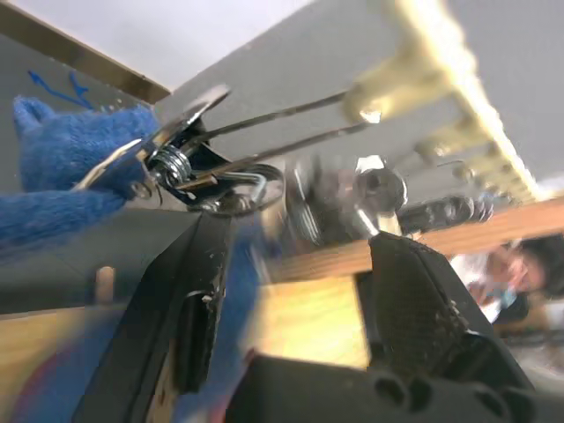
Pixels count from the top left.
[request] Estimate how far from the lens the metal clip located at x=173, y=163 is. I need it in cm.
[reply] Approx. 11.5 cm
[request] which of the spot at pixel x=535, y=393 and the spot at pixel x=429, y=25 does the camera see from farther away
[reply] The spot at pixel x=429, y=25
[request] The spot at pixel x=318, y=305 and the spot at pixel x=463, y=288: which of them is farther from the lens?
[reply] The spot at pixel x=318, y=305
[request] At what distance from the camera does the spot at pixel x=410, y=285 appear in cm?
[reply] Approx. 7.9 cm
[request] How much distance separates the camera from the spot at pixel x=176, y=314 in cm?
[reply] Approx. 6.1 cm
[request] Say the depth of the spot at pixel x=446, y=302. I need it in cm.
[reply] Approx. 6.8 cm
